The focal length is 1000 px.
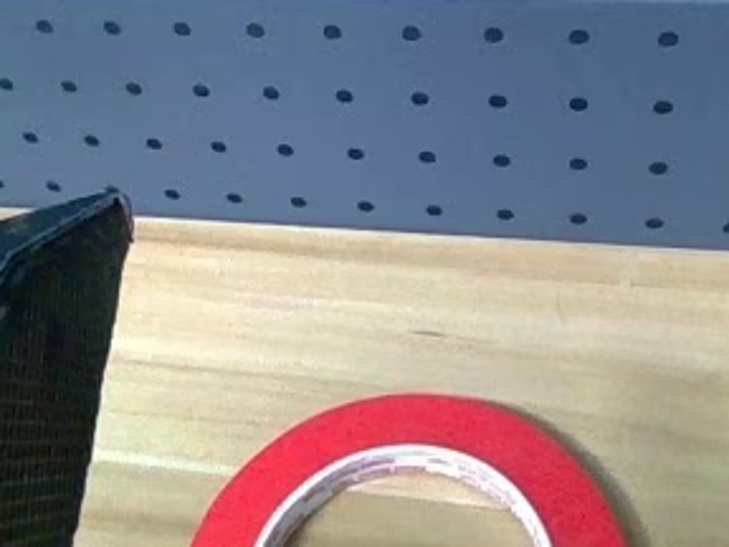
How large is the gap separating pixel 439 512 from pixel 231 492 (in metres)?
0.058

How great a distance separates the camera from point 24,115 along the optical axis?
1.167 ft

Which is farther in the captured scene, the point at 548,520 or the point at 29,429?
the point at 548,520

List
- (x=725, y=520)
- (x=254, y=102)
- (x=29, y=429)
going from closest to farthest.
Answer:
(x=29, y=429) → (x=725, y=520) → (x=254, y=102)

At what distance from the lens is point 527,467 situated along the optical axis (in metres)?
0.280

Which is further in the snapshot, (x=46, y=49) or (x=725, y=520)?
(x=46, y=49)

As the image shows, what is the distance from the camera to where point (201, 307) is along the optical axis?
345mm

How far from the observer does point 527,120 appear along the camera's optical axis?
1.017ft

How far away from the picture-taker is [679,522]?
0.267 metres

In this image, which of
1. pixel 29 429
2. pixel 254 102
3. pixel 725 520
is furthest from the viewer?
pixel 254 102

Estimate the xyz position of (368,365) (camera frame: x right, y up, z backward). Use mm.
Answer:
(1, -28, -318)

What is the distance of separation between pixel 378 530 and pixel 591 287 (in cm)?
10.4

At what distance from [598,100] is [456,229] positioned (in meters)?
0.074

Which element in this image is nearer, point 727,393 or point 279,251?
point 727,393

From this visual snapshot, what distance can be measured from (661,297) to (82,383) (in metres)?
0.257

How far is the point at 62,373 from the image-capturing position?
3.28 inches

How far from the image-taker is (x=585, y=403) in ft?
0.969

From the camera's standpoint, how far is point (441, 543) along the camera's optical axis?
0.901ft

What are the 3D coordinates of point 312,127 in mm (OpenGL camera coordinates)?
(-17, 49, -331)

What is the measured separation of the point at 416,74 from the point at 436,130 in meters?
0.023

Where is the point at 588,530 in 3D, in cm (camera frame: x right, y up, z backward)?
(5.8, -6.5, -26.5)

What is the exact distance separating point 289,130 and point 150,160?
5.8cm

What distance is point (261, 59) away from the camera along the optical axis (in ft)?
1.029
